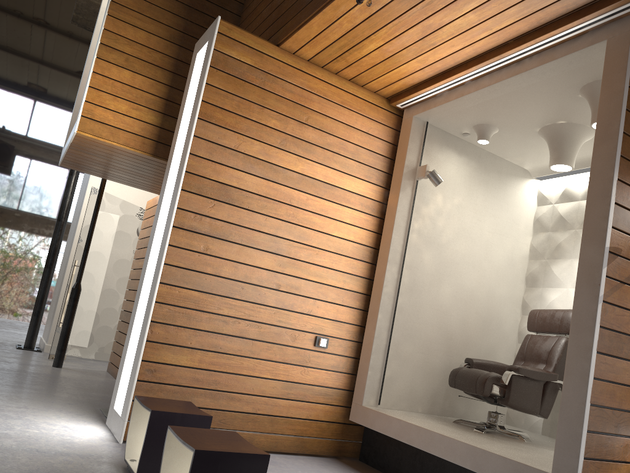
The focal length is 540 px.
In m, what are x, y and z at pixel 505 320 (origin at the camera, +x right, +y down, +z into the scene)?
(1.80, 0.54, 5.15)

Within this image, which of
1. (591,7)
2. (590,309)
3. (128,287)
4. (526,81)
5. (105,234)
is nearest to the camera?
(590,309)

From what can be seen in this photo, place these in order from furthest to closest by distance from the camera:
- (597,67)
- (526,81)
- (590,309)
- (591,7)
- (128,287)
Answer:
(128,287) → (526,81) → (597,67) → (591,7) → (590,309)

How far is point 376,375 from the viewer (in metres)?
4.40

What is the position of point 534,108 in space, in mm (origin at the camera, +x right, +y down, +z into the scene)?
(1663, -1171, 4119)

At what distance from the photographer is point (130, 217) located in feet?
26.0

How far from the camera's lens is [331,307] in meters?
4.42

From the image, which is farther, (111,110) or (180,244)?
(111,110)

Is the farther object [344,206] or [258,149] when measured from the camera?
[344,206]

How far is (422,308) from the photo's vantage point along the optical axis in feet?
15.3

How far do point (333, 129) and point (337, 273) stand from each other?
118 cm

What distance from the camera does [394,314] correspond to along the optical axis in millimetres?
4484

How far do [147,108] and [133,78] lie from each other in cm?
28

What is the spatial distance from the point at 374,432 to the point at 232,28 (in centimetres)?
332

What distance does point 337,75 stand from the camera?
14.7 feet

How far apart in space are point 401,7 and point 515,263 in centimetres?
278

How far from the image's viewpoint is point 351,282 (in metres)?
4.52

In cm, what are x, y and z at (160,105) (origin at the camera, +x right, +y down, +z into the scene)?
(-140, -143, 495)

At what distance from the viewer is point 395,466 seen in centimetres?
412

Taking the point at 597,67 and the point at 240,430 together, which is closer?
the point at 597,67

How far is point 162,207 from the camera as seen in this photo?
4.13 m

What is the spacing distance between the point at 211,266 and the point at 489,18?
246 centimetres

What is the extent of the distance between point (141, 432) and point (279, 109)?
2.52 metres
